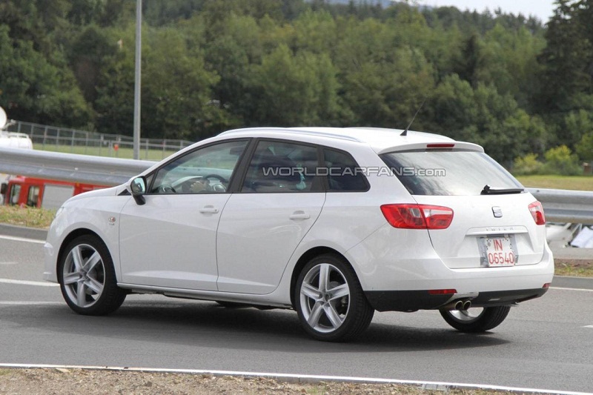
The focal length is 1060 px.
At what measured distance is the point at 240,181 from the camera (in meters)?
7.86

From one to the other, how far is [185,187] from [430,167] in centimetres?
199

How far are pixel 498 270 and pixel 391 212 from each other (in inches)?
33.4

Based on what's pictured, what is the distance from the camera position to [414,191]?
707cm

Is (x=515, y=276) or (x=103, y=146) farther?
(x=103, y=146)

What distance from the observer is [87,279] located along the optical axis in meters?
8.52

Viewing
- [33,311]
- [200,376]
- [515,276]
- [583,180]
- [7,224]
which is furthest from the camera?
[583,180]

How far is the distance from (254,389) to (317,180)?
85.3 inches

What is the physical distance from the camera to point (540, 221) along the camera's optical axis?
7566 millimetres

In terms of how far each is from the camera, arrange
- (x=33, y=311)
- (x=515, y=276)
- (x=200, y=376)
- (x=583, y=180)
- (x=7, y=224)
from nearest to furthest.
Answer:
(x=200, y=376) < (x=515, y=276) < (x=33, y=311) < (x=7, y=224) < (x=583, y=180)

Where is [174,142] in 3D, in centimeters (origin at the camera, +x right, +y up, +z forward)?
(-856, 385, 7444)

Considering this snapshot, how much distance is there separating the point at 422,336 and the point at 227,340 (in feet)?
4.88

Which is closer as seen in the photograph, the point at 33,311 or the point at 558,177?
the point at 33,311

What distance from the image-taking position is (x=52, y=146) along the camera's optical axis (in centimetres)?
6141

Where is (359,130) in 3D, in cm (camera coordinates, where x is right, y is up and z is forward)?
(47, 50, 792)

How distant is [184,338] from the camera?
295 inches

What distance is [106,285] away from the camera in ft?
27.5

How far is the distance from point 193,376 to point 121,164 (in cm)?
901

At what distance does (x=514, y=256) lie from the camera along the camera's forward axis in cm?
728

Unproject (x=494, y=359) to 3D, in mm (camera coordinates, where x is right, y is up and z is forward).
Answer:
(1284, -1046, 6867)

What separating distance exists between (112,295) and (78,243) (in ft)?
1.81

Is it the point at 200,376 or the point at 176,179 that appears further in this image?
the point at 176,179

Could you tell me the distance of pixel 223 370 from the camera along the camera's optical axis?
6215mm
